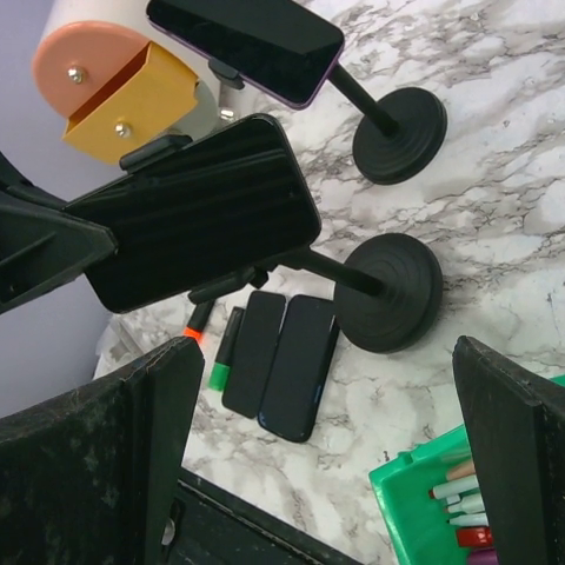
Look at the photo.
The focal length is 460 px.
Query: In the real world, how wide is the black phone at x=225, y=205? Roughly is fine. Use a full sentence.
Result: From the image, the width of the black phone at x=225, y=205 is estimated at 7 cm.
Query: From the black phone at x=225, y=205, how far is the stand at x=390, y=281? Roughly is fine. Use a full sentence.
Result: In the real scene, the black phone at x=225, y=205 and the stand at x=390, y=281 are separated by 22 cm, point to point.
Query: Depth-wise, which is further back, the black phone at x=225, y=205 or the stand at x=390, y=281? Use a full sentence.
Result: Comparing the black phone at x=225, y=205 with the stand at x=390, y=281, the object at greater depth is the stand.
